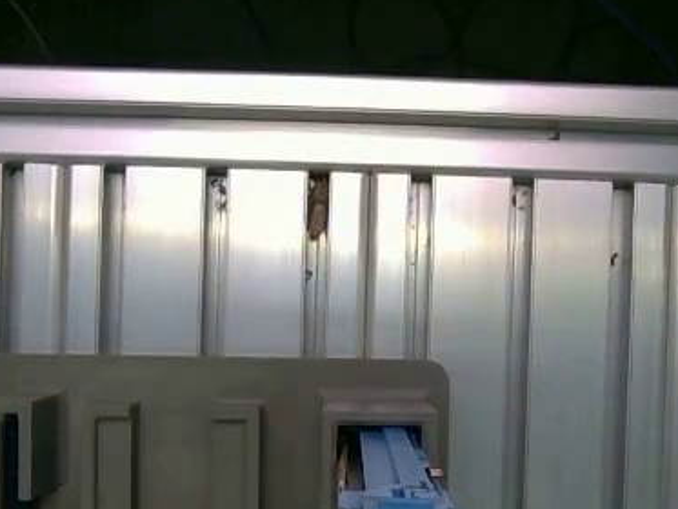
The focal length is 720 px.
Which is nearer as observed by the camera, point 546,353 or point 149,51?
point 546,353

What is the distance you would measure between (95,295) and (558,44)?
1.019 metres

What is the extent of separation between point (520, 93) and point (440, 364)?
4.34 inches

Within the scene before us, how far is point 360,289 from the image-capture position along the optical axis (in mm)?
284

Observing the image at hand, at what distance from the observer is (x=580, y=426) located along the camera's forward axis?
279mm

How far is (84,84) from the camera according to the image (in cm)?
28.9

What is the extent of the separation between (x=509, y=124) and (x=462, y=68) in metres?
0.893

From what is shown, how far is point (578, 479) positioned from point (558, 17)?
1.007 metres

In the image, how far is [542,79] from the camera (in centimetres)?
113.7

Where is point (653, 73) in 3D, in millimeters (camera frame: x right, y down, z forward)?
(490, -280, 1136)

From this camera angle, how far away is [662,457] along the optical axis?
27.9 centimetres

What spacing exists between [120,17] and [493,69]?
1.920 ft

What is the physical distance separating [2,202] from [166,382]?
0.320 ft

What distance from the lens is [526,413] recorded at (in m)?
0.279

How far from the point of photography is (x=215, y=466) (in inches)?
10.31

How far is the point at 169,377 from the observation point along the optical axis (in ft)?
0.888

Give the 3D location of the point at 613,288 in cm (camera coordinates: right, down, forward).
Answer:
(11.0, 1.4, 28.5)

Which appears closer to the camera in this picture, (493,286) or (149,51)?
(493,286)

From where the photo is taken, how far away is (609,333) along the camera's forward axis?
28.3cm

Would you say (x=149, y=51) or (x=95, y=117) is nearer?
(x=95, y=117)

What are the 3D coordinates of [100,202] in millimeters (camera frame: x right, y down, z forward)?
(-93, -20, 286)
